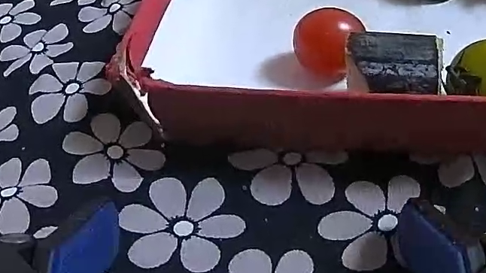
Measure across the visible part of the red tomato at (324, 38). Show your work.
Physical size ≈ 2.5 cm
Edges: (310, 71), (338, 8)
Apparent size = √((338 − 310)² + (71 − 8)²) = 69 px
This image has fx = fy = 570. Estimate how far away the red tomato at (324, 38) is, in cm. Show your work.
Depth = focal length × physical size ÷ apparent size = 570 × 2.5 ÷ 69 = 20.7 cm
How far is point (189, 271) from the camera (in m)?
0.15
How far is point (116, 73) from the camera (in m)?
0.17
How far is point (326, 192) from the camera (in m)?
0.18
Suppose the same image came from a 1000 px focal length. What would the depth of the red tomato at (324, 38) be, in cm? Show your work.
Depth = focal length × physical size ÷ apparent size = 1000 × 2.5 ÷ 69 = 36.2 cm
